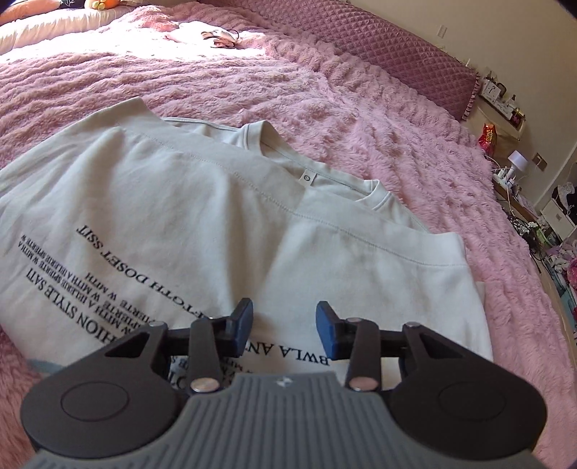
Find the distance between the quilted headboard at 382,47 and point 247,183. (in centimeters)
169.0 cm
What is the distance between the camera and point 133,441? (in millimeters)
40 mm
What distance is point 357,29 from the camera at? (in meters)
1.270 m
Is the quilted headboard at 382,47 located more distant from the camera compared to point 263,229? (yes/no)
yes
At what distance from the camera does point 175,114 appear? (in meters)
0.317 m
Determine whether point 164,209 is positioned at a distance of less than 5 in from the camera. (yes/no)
no
